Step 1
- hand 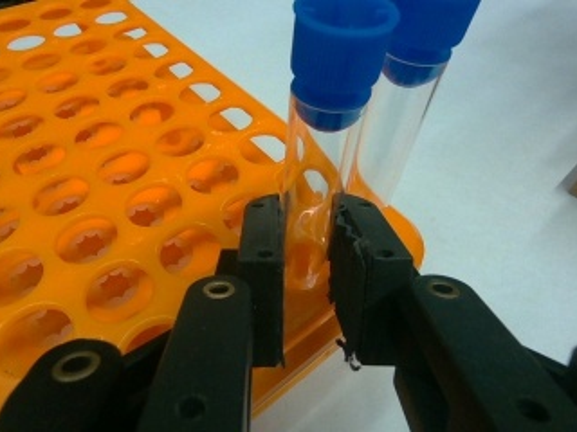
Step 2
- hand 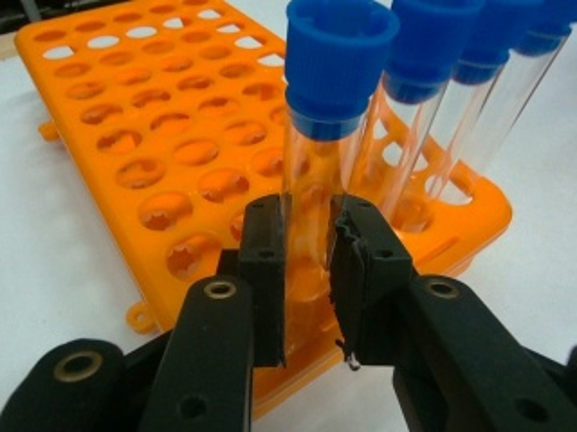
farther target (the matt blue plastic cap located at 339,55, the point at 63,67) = the point at 63,67
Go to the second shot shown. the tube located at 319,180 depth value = 6.7 centimeters
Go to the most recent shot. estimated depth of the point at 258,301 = 8.0 centimeters
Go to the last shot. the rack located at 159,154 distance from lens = 15.0 centimeters
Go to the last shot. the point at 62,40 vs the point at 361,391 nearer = the point at 361,391
